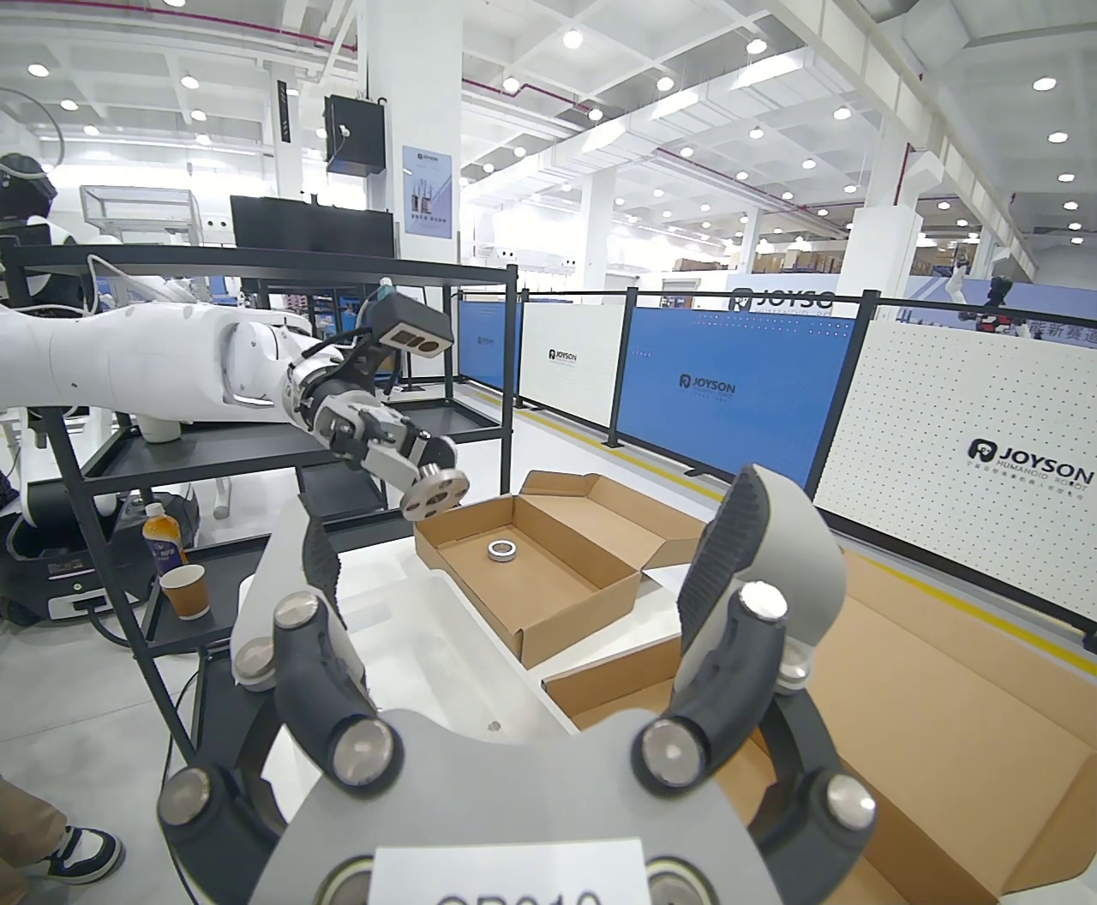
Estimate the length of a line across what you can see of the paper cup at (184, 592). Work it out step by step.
Physical size ~ 10.1 cm
Endpoints: (181, 566), (188, 620)
Apparent size = sqrt((188 - 181)**2 + (620 - 566)**2) = 54 px
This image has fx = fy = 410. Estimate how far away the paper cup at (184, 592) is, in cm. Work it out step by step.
Distance = focal length * physical size / apparent size = 410 * 10.1 / 54 = 76.7 cm
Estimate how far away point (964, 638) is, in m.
0.384
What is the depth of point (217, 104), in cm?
388.2
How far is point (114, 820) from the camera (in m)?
0.883
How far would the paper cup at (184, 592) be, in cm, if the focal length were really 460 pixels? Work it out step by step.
Distance = focal length * physical size / apparent size = 460 * 10.1 / 54 = 86.0 cm
